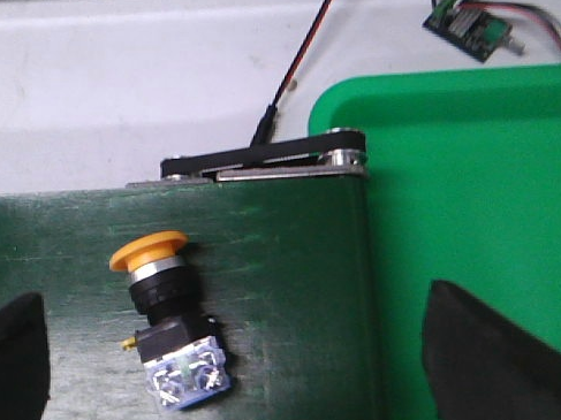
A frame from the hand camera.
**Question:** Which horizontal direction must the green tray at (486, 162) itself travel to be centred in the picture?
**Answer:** Left

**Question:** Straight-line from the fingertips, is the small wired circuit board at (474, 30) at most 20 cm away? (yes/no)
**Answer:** No

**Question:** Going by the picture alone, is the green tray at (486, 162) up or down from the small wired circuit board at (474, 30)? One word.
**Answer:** Down

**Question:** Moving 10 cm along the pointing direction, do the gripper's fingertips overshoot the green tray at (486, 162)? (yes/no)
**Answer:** No

